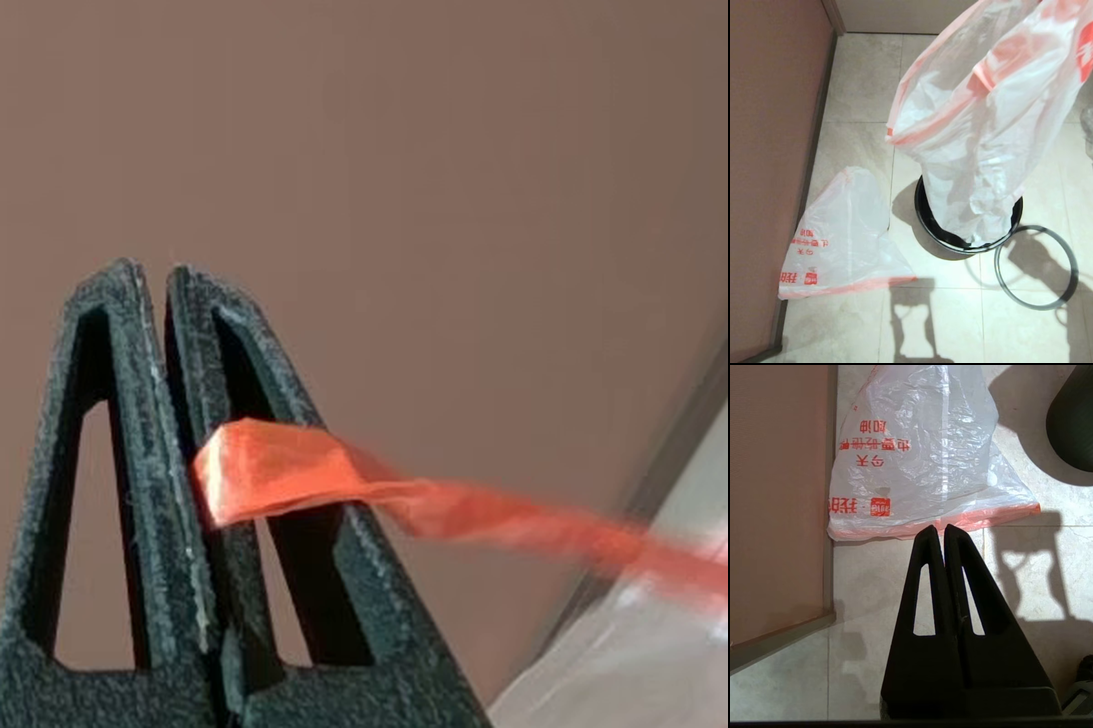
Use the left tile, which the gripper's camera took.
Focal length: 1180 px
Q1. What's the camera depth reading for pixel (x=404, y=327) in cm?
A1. 90.0 cm

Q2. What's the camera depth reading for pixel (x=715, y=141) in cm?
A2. 101.4 cm

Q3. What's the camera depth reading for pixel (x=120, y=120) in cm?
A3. 75.8 cm

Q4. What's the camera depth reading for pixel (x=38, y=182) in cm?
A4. 74.3 cm

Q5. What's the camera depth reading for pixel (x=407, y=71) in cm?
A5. 84.2 cm

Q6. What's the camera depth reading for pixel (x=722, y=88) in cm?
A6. 100.5 cm

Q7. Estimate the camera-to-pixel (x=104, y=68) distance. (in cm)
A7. 74.3 cm

